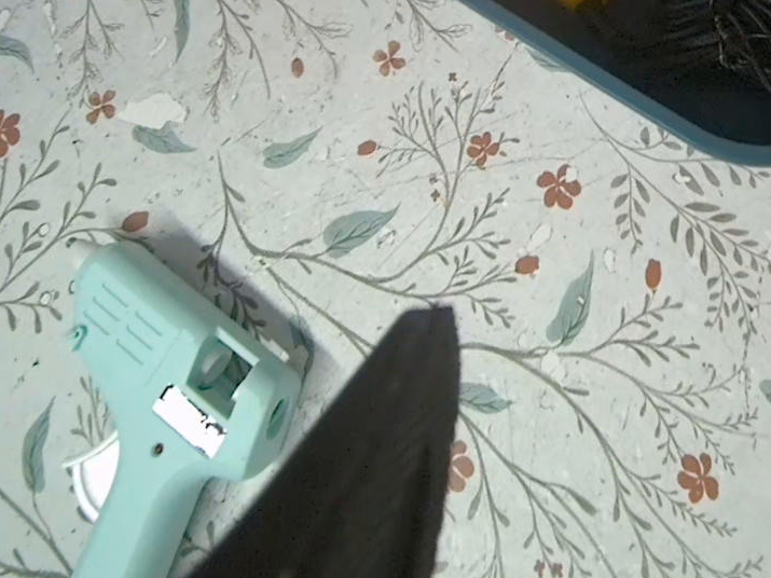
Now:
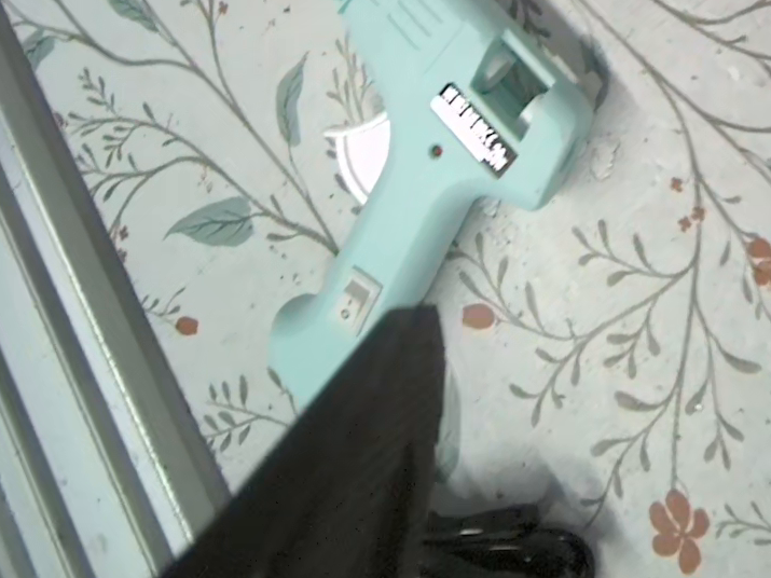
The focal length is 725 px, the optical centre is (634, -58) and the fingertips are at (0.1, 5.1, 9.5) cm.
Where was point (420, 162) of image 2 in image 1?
[144, 463]
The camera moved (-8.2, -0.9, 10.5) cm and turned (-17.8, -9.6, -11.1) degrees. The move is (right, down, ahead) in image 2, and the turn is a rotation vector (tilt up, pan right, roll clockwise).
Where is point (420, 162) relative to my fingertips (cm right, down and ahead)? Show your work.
Match in image 1: (144, 463)
Lens distortion: small
With the camera's turn undone = (144, 463) rotated by (17.8, 9.6, 11.1) degrees = (301, 80)
Disparity in x = 301 - 420 = -119 px
Pixels from centre = 301 - 634 = -333 px
Depth = (focal length * move right - pixels from centre * move ahead) / disparity = (725 * (-8.2) - (-333) * 10.5) / (-119) = (-5945 - (-3496.5)) / (-119) = -2448.5 / (-119) = 20.6 cm
Right of the camera: about -6.1 cm
Down from the camera: about 5.8 cm
From the fingertips = (right, down, depth) - fingertips = (-6.1, 5.8, 20.6) - (0.1, 5.1, 9.5) = (-6.2, 0.7, 11.1) cm
Is that point where the fingertips would close? no
